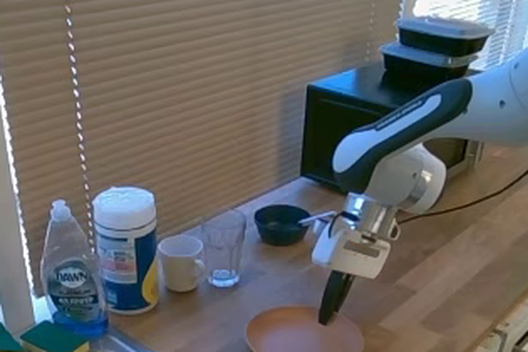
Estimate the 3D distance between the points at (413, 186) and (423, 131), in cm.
13.0
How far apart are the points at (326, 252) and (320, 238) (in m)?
0.025
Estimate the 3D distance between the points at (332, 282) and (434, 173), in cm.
25.1
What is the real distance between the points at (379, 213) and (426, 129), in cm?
23.4
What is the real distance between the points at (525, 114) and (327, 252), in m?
0.361
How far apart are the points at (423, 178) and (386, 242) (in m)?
0.191
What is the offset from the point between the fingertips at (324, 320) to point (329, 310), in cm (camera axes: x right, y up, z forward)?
0.5, 1.9, -1.6
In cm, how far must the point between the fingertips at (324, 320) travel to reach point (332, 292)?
5.7
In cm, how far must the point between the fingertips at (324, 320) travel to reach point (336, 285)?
7.0
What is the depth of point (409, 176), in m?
1.002
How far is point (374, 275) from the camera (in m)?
1.213
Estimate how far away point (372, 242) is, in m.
1.134
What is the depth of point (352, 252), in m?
1.125
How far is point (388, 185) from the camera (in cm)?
100.4
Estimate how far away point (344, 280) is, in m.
1.154
